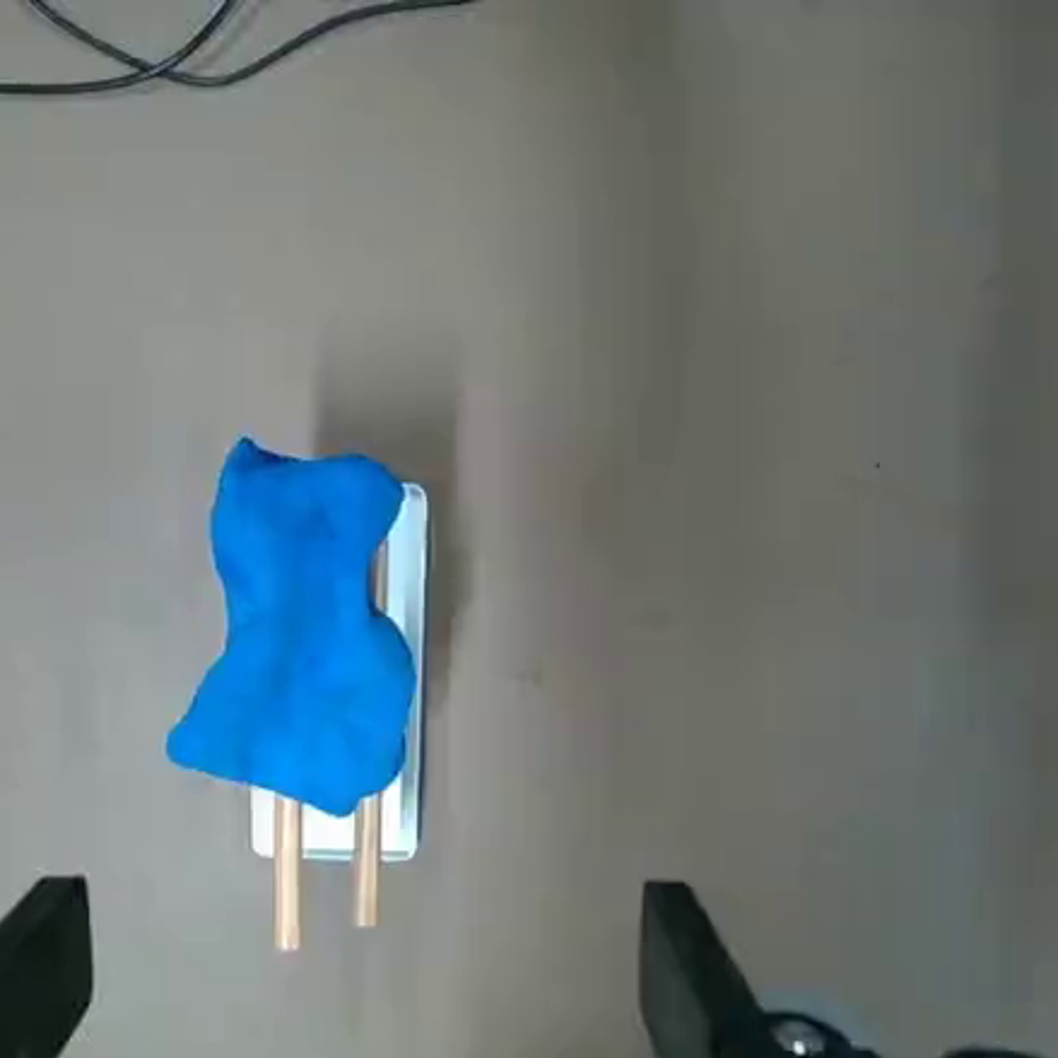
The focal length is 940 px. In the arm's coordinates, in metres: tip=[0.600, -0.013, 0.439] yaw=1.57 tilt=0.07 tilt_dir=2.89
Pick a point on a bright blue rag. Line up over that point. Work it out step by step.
Bright blue rag: pixel (302, 704)
Going straight down, the gripper lands at: (403, 664)
Error right in the picture ≈ -0.045 m
Error up in the picture ≈ -0.017 m
Picture right, in the arm's axes = (cos(yaw), sin(yaw)) = (cos(1.57), sin(1.57)) = (0.001, 1.000)
Picture up, in the arm's axes = (-sin(yaw), cos(yaw)) = (-1.000, 0.001)
Move = error right · picture right + error up · picture up = -0.045 · (0.001, 1.000) + (-0.017) · (-1.000, 0.001) = (0.017, -0.045) m
Goal = tip + move = (0.600, -0.013) + (0.017, -0.045) = (0.617, -0.058) m
Length of the move = √(0.017² + (-0.045)²) = 0.048 m
Already lined up (within 0.02 m)? 0.048 ≥ 0.02, so no
